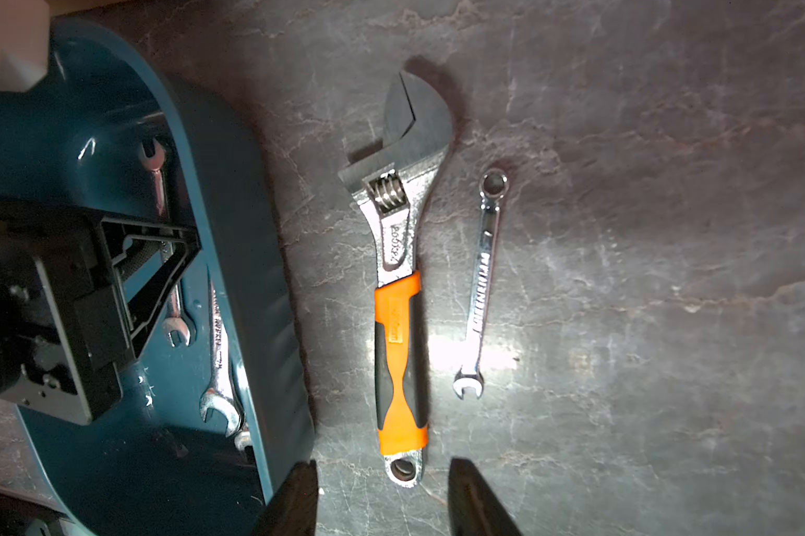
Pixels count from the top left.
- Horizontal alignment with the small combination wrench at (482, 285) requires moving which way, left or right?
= right
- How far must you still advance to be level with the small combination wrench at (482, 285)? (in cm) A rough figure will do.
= 9
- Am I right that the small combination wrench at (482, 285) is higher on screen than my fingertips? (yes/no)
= yes
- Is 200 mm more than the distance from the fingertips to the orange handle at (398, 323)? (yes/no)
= yes
